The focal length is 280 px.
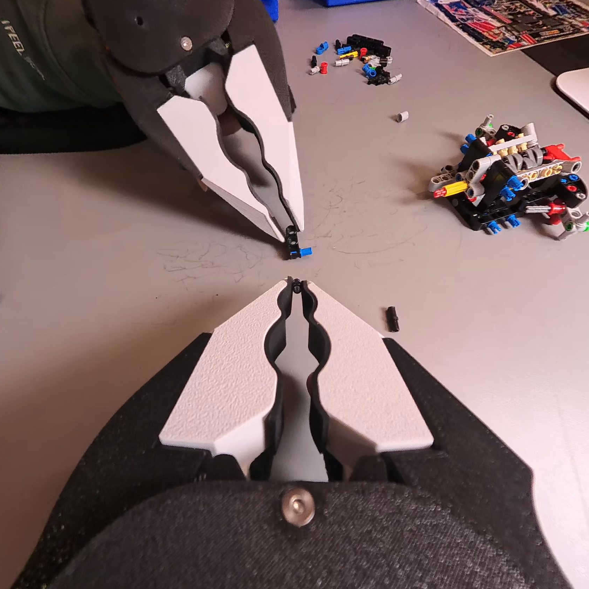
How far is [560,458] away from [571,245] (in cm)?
14.9

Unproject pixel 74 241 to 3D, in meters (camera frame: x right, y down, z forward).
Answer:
(-0.163, -0.038, 0.216)

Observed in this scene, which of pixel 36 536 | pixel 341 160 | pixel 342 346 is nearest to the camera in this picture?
pixel 342 346

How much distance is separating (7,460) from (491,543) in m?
0.211

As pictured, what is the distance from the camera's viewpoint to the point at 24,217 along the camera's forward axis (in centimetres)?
22.8

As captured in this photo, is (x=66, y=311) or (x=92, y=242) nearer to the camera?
(x=66, y=311)

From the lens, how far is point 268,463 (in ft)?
0.460

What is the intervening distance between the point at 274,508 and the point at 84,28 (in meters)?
0.315

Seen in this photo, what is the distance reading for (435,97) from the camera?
0.974ft

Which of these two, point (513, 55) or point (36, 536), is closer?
point (36, 536)

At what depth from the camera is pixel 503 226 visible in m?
0.212

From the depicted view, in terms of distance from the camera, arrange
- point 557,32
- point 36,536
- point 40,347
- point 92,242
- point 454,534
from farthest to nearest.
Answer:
point 557,32 > point 92,242 > point 40,347 > point 36,536 > point 454,534

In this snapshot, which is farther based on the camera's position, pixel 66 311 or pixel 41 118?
pixel 41 118

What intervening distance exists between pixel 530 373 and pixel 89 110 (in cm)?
40.0

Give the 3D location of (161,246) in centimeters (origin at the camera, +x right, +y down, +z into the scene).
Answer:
(-9.7, -3.4, 21.2)

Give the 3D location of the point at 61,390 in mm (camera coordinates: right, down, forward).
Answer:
(-133, 55, 162)

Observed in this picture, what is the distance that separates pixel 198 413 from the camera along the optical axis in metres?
0.068

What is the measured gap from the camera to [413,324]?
0.577 feet

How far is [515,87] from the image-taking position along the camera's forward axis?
0.991 feet

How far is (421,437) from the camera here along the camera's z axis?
62 mm

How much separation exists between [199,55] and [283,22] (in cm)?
31.8

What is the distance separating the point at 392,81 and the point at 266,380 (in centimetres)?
35.6

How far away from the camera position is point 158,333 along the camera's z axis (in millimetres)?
178
